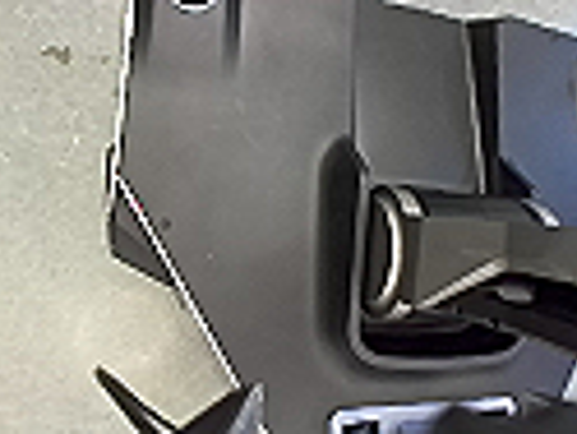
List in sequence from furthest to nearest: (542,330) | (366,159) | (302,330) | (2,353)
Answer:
1. (2,353)
2. (366,159)
3. (302,330)
4. (542,330)

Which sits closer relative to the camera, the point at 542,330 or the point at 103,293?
the point at 542,330

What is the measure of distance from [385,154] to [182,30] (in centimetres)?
24.7

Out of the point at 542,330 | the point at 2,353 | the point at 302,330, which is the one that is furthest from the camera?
the point at 2,353

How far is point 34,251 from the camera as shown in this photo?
2.204 feet

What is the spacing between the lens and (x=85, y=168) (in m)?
0.68

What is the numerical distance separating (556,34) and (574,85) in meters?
0.07

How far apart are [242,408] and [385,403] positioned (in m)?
0.34

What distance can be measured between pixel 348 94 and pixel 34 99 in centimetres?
49.8

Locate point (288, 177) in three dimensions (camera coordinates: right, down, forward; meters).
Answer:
(0.001, -0.038, 0.411)

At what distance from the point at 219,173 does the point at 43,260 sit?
42.8 centimetres

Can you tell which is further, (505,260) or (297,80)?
(297,80)

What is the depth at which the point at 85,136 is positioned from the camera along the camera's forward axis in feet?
2.22

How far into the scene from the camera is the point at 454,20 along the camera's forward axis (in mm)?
553

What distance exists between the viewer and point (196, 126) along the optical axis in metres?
0.40

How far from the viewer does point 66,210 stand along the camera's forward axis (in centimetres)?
67.8

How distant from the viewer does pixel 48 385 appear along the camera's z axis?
678mm

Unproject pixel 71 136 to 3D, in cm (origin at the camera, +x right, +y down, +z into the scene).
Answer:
(-33.3, -12.5, 67.2)

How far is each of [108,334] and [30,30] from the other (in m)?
0.48

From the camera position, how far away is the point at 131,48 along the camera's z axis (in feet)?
1.30

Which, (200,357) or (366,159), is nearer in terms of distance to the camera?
(366,159)

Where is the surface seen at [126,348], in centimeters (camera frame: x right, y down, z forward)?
(-25.9, 21.3, 69.6)

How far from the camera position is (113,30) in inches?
26.25
